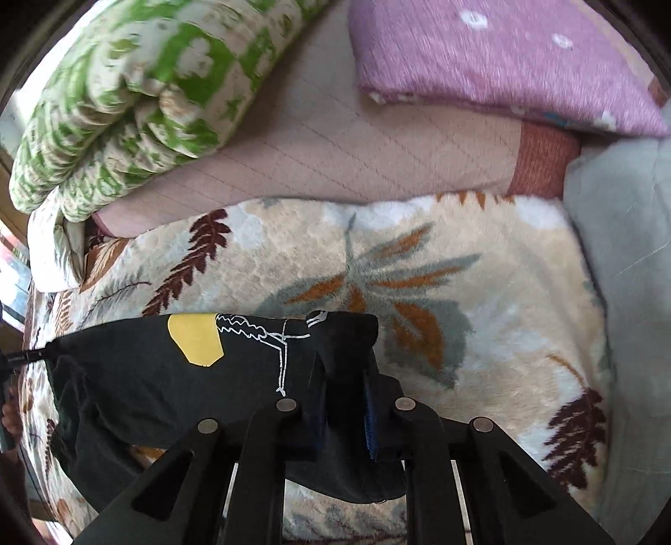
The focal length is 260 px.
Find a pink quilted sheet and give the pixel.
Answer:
(336, 159)

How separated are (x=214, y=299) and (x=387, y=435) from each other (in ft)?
0.672

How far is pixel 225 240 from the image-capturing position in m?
0.254

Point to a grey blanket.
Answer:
[629,260]

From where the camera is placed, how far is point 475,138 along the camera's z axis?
165 millimetres

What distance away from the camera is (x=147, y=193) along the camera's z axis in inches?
9.90

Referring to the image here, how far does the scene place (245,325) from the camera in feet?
0.575

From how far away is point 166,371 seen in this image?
0.173m

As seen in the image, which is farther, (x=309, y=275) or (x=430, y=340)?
(x=309, y=275)

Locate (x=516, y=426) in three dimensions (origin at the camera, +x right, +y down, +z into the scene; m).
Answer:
(0.108, 0.086, 0.117)

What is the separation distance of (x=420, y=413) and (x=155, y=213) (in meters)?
0.386

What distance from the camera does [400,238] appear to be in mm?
207

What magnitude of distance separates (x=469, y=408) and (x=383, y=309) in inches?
3.54

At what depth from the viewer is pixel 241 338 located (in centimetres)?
17.1

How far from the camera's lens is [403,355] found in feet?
0.525

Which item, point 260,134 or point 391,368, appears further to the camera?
point 260,134

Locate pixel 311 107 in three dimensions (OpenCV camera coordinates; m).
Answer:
(-0.025, -0.145, 0.169)

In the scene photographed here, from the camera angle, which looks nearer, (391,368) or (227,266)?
(391,368)

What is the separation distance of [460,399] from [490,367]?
0.029 m

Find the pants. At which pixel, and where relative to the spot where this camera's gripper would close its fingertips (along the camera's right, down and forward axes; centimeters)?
(176, 386), offset (-13.4, 4.2, 3.6)

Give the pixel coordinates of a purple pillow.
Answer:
(503, 63)
